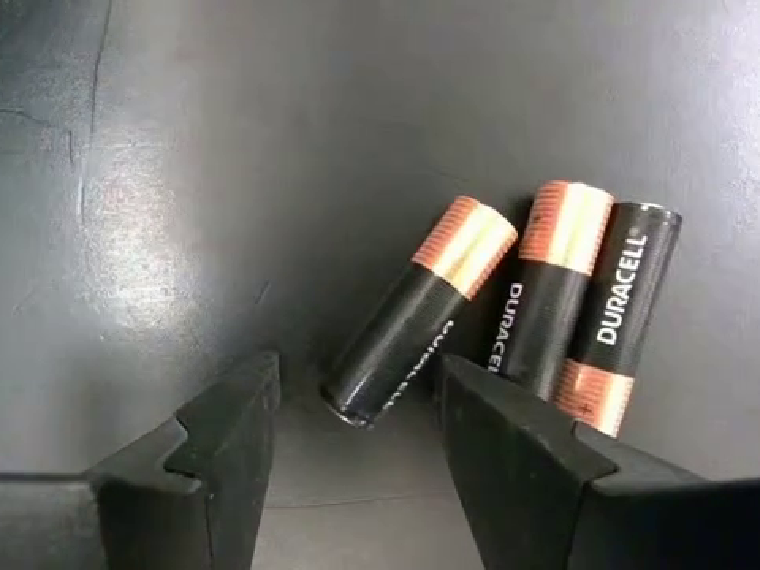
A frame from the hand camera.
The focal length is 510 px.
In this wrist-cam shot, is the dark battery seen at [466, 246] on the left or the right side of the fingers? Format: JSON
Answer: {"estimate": "right"}
